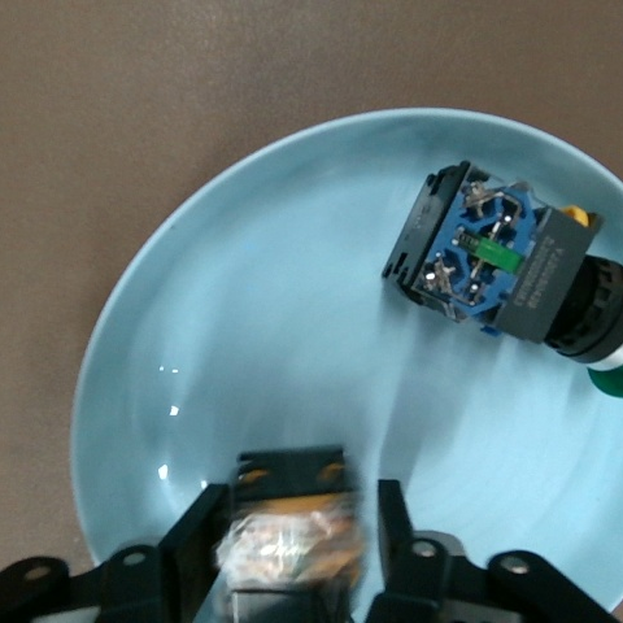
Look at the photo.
To bring the tool in line with the green button @ (526, 278), nudge it right.
